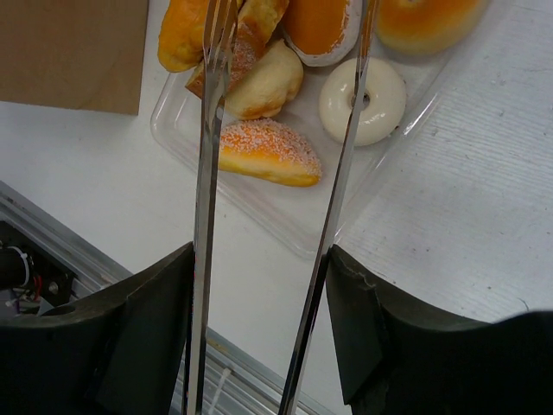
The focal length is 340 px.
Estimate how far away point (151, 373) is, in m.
0.093
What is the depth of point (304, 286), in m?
0.342
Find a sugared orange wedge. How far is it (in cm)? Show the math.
Pixel: (268, 155)
Opposite edges: (265, 179), (278, 122)
Span in the image = sqrt((278 - 265)^2 + (179 - 122)^2) = 58 px
Physical span: about 5.0 cm
Distance = focal length * physical span / span in the image = 340 * 5.0 / 58 = 29.3 cm
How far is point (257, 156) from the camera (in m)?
0.279
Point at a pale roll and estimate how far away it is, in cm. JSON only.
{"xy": [264, 85], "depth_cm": 25.8}
